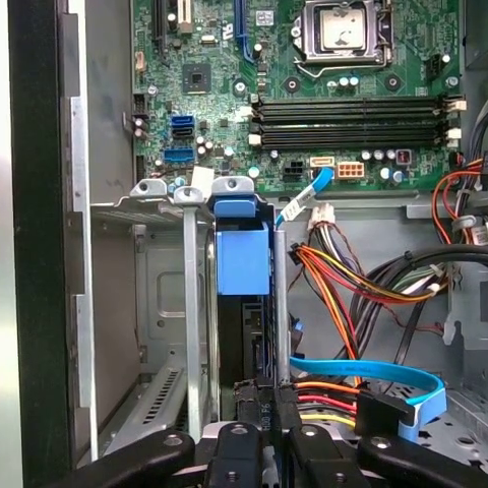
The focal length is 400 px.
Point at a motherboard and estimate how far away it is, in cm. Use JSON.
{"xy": [271, 92], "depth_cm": 30.7}
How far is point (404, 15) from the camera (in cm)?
30.4
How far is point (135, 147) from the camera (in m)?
0.311
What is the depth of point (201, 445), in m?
0.115
